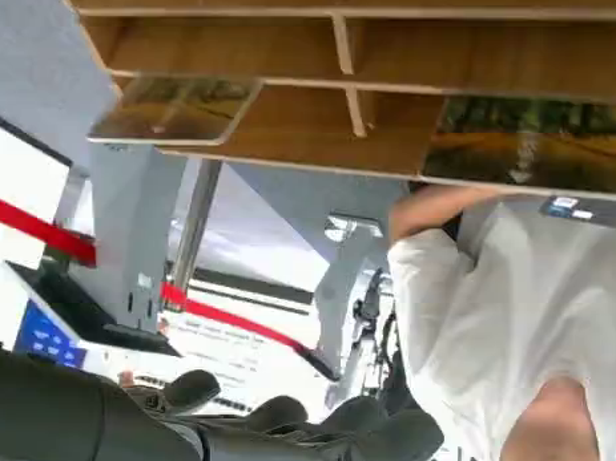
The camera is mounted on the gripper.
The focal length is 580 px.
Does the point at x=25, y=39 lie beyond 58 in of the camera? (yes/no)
Yes
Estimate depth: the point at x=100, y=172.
Looking through the camera, the point at x=100, y=172 is about 58.1 in away.
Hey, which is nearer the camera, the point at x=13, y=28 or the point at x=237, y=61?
Looking at the point at x=13, y=28 and the point at x=237, y=61, the camera sits closer to the point at x=237, y=61.
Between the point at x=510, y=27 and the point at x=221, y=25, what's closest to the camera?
In the comparison between the point at x=510, y=27 and the point at x=221, y=25, the closer to the camera is the point at x=510, y=27.
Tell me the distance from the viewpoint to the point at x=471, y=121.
The camera sees the point at x=471, y=121 at a depth of 6.9 in.
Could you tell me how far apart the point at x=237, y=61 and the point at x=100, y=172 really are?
A straight line from the point at x=237, y=61 to the point at x=100, y=172 would be 53.8 in long.
